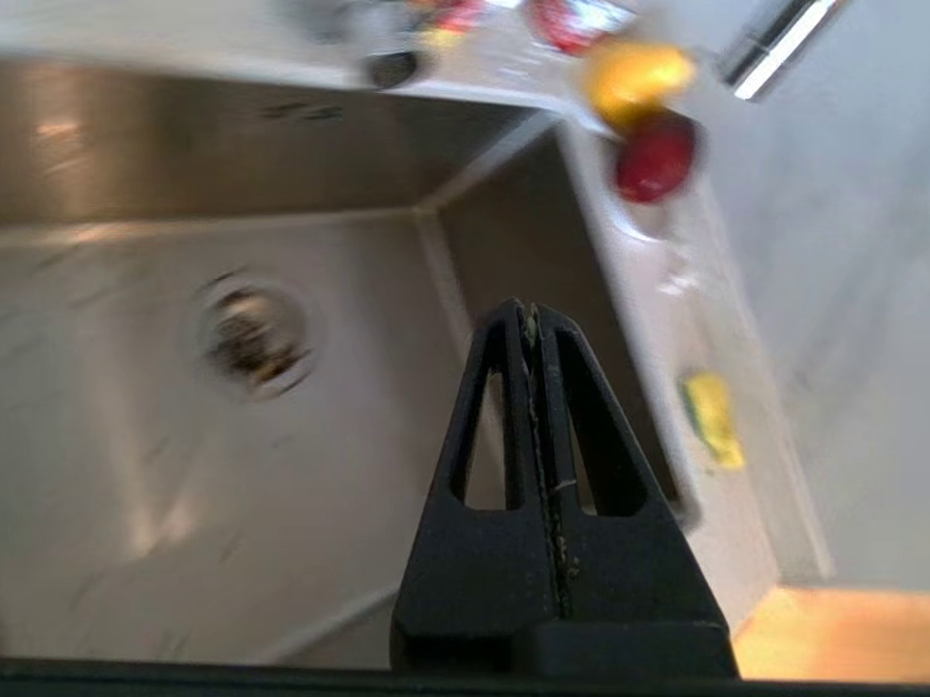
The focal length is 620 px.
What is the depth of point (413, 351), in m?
0.685
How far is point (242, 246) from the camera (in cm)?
59.5
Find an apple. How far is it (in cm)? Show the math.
Location: (662, 146)
Edges: (642, 202), (672, 111)
Size in the image = √((672 − 642)² + (202 − 111)²) = 96 px
Physical size ≈ 8.4 cm
Distance from the camera = focal length × physical size ÷ size in the image = 620 × 8.4 ÷ 96 = 54.2 cm
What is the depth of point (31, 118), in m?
0.360
